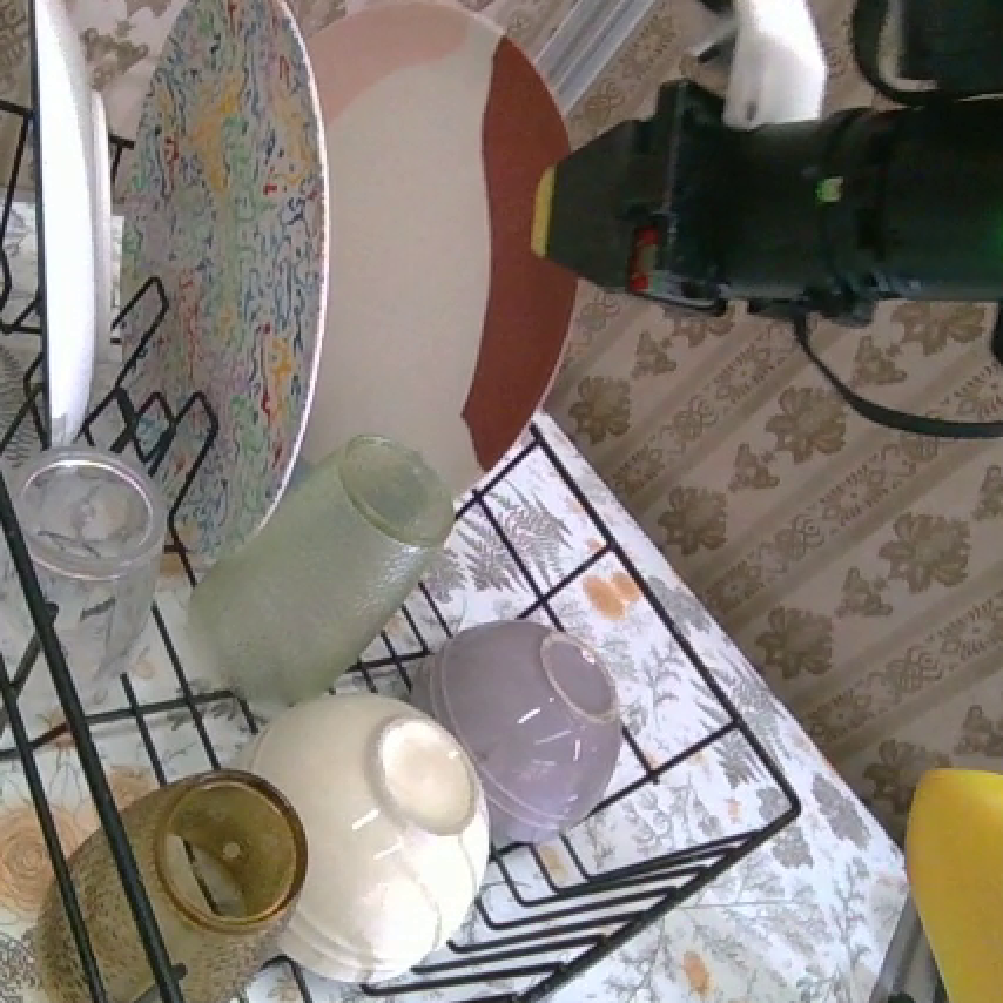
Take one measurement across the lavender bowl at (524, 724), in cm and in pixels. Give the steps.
True size ≈ 10.7 cm
Edge pixels: (474, 625), (586, 818)
Apparent size = √((586 − 474)² + (818 − 625)²) = 223 px
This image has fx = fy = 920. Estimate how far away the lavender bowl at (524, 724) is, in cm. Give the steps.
Depth = focal length × true size / apparent size = 920 × 10.7 / 223 = 44.1 cm
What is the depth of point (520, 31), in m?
0.81
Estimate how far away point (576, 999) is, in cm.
43.7
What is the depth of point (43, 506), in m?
0.32
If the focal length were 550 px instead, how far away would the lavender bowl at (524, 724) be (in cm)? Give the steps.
Depth = focal length × true size / apparent size = 550 × 10.7 / 223 = 26.4 cm
